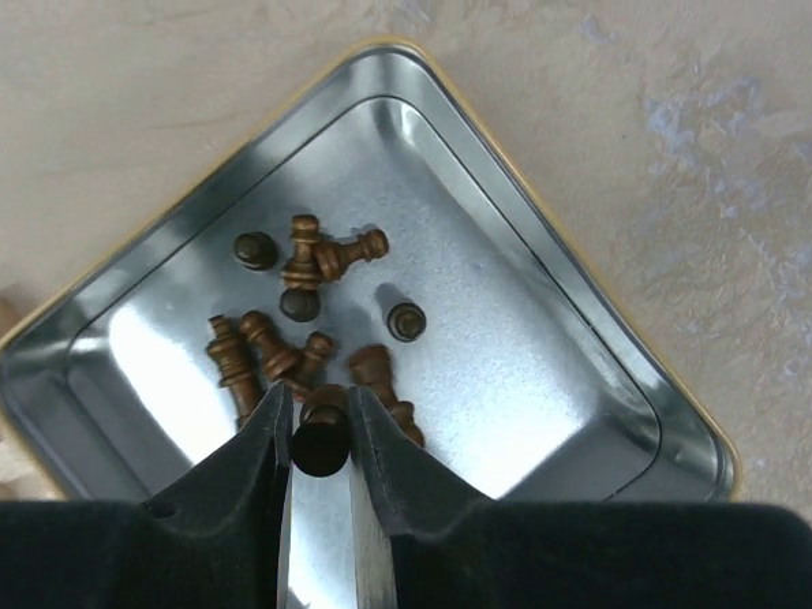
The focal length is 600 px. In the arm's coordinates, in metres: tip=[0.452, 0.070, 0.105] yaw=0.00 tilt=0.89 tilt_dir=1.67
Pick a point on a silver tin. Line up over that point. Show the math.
Silver tin: pixel (557, 396)
Going straight down, the gripper lands at: (321, 397)
Offset right in the picture: about 0.081 m
Offset up in the picture: about -0.009 m
Picture right, in the arm's axes = (cos(yaw), sin(yaw)) = (cos(0.00), sin(0.00)) = (1.000, 0.000)
Picture up, in the arm's axes = (-sin(yaw), cos(yaw)) = (0.000, 1.000)
Move = offset right * picture right + offset up * picture up = 0.081 * (1.000, 0.000) + (-0.009) * (0.000, 1.000) = (0.081, -0.009) m
Goal = tip + move = (0.452, 0.070) + (0.081, -0.009) = (0.533, 0.061) m
Distance to move = sqrt(0.081^2 + (-0.009)^2) = 0.081 m
Lined up before moving (within 0.02 m)? 0.081 >= 0.02, so no
